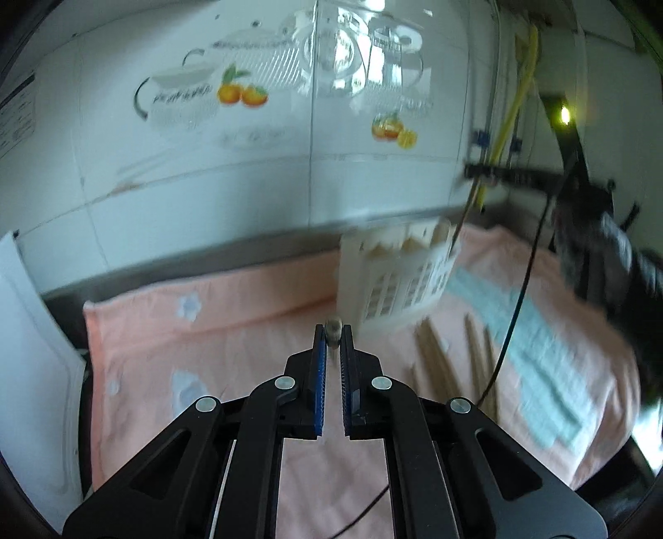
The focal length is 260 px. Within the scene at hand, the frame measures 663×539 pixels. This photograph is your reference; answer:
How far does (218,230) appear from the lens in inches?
13.12

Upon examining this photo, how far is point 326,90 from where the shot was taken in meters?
0.29

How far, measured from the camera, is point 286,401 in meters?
0.07

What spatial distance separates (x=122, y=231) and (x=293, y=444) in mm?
346

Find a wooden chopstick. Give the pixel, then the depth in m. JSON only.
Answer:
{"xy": [334, 326], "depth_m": 0.121}

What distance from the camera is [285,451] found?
0.22 meters

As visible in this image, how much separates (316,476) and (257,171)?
1.219 feet

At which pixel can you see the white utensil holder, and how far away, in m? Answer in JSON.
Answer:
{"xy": [398, 273], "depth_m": 0.302}

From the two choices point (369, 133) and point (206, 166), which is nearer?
point (206, 166)

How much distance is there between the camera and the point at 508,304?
43.4 centimetres

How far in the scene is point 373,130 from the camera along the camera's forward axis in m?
0.35

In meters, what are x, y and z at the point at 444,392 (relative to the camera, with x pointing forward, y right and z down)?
(0.284, 0.143, 0.162)

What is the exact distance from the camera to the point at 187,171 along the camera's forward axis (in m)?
0.27

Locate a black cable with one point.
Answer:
[514,316]

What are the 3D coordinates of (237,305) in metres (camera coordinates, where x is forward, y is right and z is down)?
(0.354, -0.143, 0.055)

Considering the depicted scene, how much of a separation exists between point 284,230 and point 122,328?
295mm

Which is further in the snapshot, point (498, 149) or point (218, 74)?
point (498, 149)

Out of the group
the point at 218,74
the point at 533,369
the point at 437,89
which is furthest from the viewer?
the point at 437,89

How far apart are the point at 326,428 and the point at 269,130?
368 mm

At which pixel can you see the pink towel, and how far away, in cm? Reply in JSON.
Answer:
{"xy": [207, 331], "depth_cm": 34.4}

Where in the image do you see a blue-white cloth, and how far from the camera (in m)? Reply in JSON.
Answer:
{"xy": [539, 360], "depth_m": 0.309}

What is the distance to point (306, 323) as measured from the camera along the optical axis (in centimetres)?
37.8
